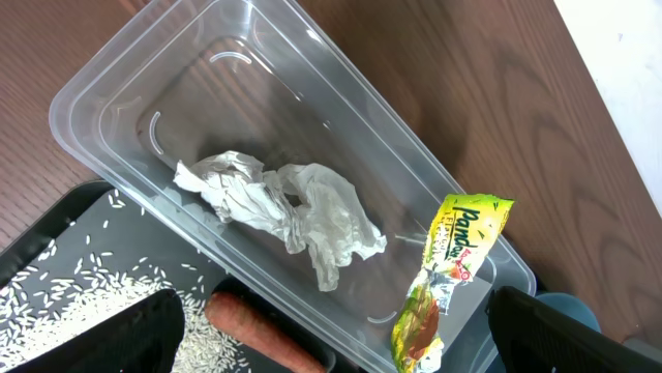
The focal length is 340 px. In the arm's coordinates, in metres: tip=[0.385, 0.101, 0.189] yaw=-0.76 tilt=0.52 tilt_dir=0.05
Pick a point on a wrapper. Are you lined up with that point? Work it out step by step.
Wrapper: pixel (472, 213)
Going straight down, the gripper lands at: (251, 213)
Offset right in the image ≈ 0.138 m
Offset up in the image ≈ 0.004 m
Image right, in the arm's axes = (cos(yaw), sin(yaw)) = (cos(-0.76), sin(-0.76)) = (0.725, -0.689)
Image up, in the arm's axes = (-sin(yaw), cos(yaw)) = (0.689, 0.725)
Move = offset right * image right + offset up * image up = 0.138 * (0.725, -0.689) + 0.004 * (0.689, 0.725) = (0.103, -0.092) m
Goal = tip + move = (0.385, 0.101) + (0.103, -0.092) = (0.488, 0.009) m
Distance to move = sqrt(0.103^2 + (-0.092)^2) = 0.138 m
Lined up (within 0.02 m)? 0.138 >= 0.02, so no
